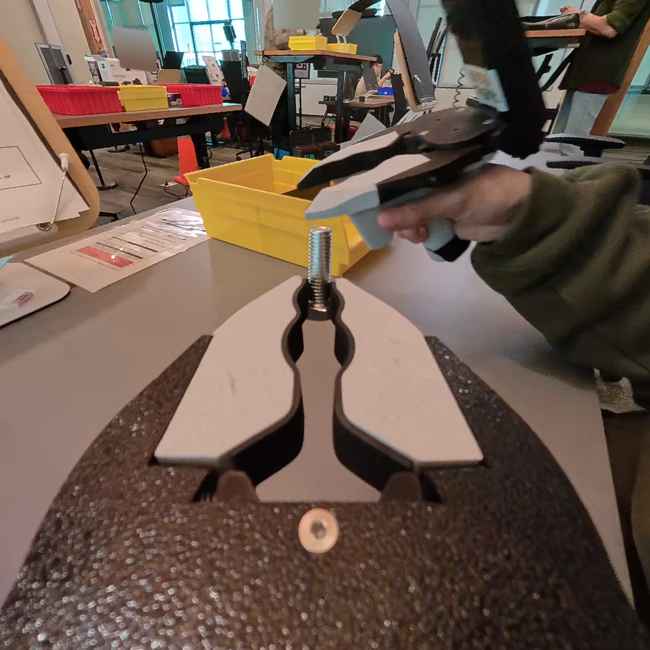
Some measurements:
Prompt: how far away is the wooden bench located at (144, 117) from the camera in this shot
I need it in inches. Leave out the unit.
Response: 60.4

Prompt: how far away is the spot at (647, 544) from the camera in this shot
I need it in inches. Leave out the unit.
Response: 7.6

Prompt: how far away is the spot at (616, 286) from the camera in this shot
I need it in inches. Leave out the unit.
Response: 9.5

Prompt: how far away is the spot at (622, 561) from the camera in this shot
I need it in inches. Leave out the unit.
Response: 7.7

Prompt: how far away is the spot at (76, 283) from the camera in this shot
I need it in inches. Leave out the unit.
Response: 16.7

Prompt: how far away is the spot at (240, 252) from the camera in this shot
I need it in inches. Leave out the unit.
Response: 19.9

